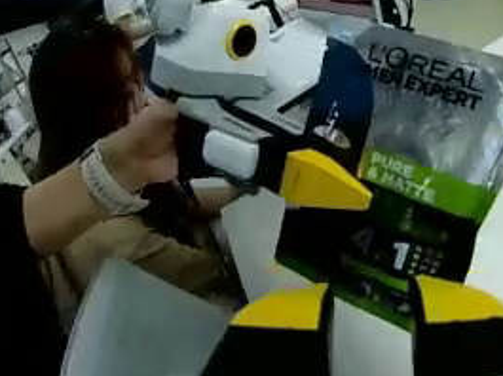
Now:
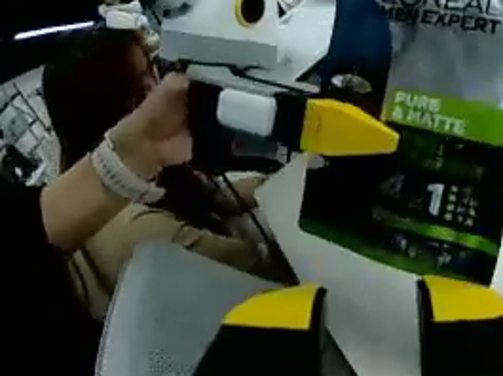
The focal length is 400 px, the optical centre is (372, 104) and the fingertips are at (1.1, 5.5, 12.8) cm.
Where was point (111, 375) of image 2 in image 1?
out of view
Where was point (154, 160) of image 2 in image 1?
[141, 176]
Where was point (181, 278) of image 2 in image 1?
[143, 299]
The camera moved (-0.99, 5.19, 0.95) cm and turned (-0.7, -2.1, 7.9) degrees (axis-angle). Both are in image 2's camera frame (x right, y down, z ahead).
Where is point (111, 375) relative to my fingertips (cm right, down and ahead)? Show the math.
Same point in image 1: out of view, so can't triangulate
Estimated depth: about 16.3 cm
Right of the camera: about -16.1 cm
Down from the camera: about 16.7 cm
From the fingertips = (right, down, depth) - fingertips = (-16.1, 16.7, 16.3) - (1.1, 5.5, 12.8) = (-17.2, 11.2, 3.5) cm
If I closed now, would that point be between the fingertips? no
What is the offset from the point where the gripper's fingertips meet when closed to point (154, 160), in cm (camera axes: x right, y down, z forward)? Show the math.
Same point in image 1: (141, 176)
Lens distortion: too large to triangulate
Estimated depth: about 26.9 cm
Right of the camera: about -16.5 cm
Down from the camera: about 4.3 cm
From the fingertips = (right, down, depth) - fingertips = (-16.5, 4.3, 26.9) - (1.1, 5.5, 12.8) = (-17.6, -1.2, 14.1) cm
If I closed now, would that point be between the fingertips? no
